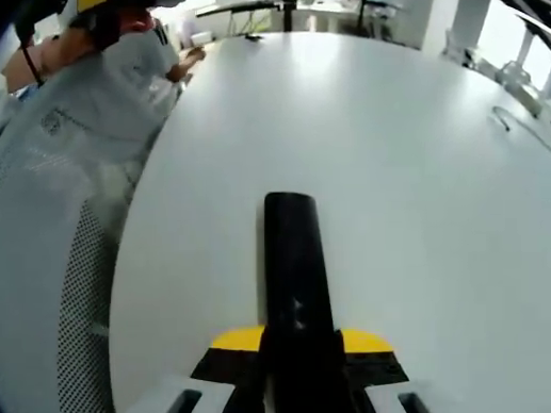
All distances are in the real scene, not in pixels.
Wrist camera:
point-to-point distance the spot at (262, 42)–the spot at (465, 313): 64 centimetres
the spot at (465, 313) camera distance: 11 centimetres
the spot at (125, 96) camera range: 20 centimetres
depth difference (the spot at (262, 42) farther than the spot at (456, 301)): 35 centimetres
